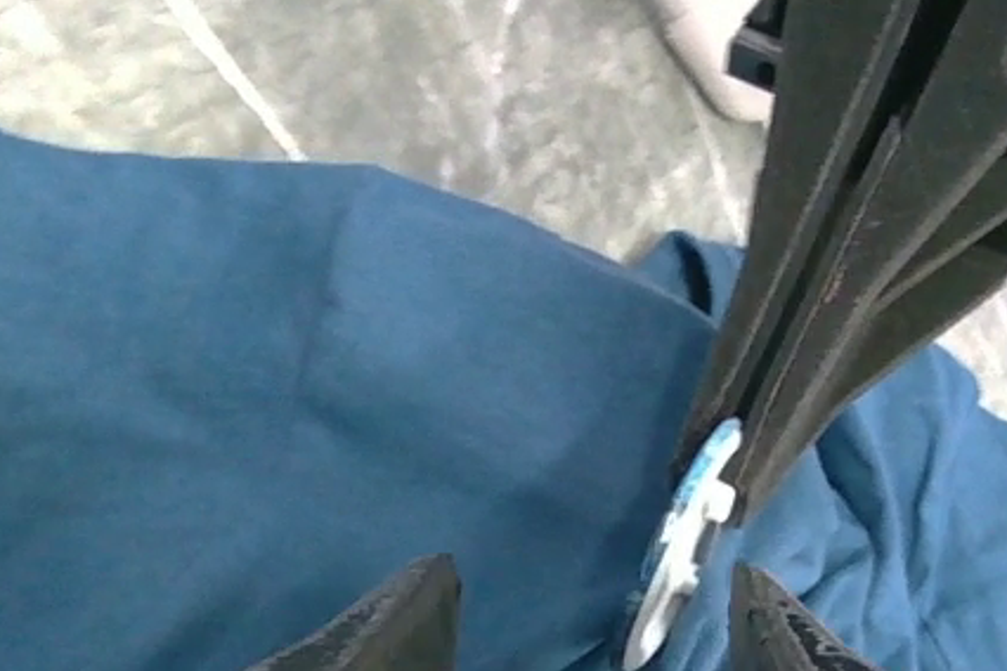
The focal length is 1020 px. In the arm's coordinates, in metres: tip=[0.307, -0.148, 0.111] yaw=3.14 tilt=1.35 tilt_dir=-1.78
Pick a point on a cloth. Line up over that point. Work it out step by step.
Cloth: pixel (74, 400)
Spot straight below the gripper: (591, 584)
Gap right in the picture ≈ -0.053 m
Gap up in the picture ≈ 0.046 m
Picture right, in the arm's axes = (cos(yaw), sin(yaw)) = (cos(3.14), sin(3.14)) = (-1.000, 0.002)
Picture up, in the arm's axes = (-sin(yaw), cos(yaw)) = (-0.002, -1.000)
Move = gap right × picture right + gap up × picture up = -0.053 × (-1.000, 0.002) + 0.046 × (-0.002, -1.000) = (0.053, -0.046) m
Goal = tip + move = (0.307, -0.148) + (0.053, -0.046) = (0.360, -0.194) m
Distance to move = √(0.053² + (-0.046)²) = 0.070 m
Lined up to begin with (within 0.02 m)? 0.070 ≥ 0.02, so no
